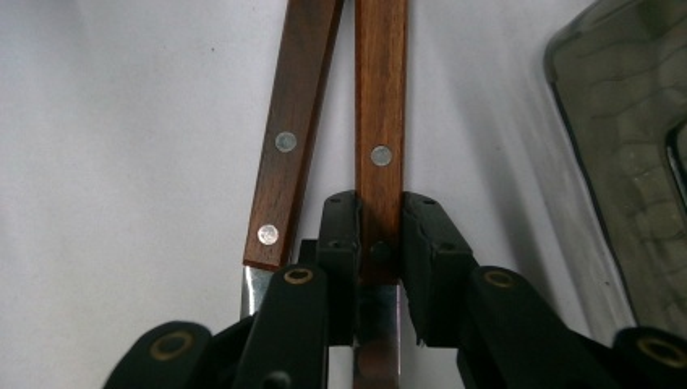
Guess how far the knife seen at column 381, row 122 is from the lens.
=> 0.085m
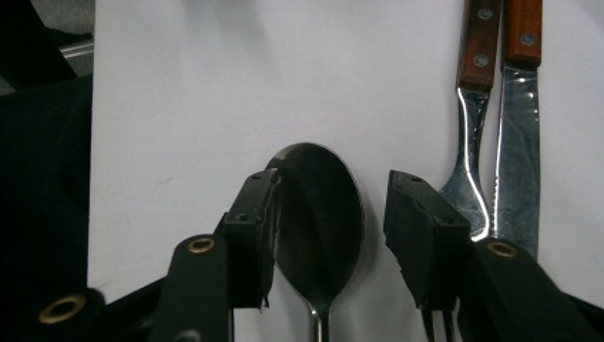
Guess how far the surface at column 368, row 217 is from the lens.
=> 0.112m
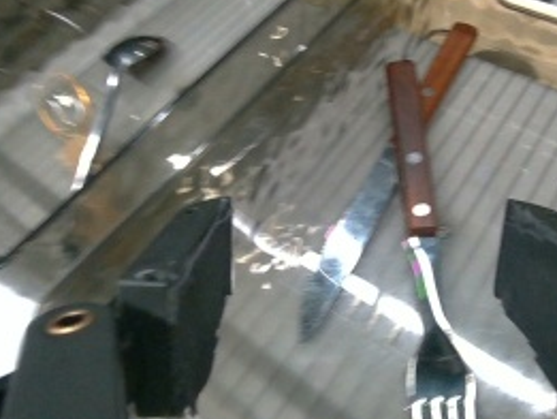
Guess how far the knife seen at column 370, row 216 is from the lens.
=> 0.222m
